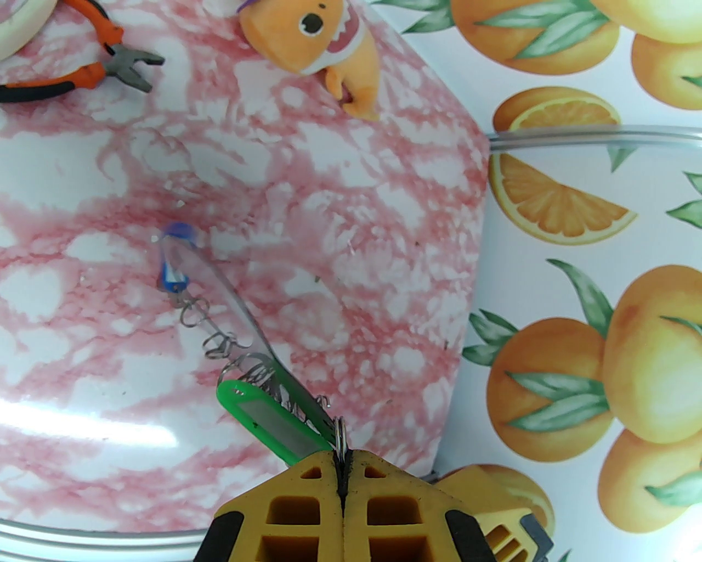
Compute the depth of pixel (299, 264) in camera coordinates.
0.378 m

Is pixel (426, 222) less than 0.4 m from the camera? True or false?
false

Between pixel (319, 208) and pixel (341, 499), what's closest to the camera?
pixel (341, 499)

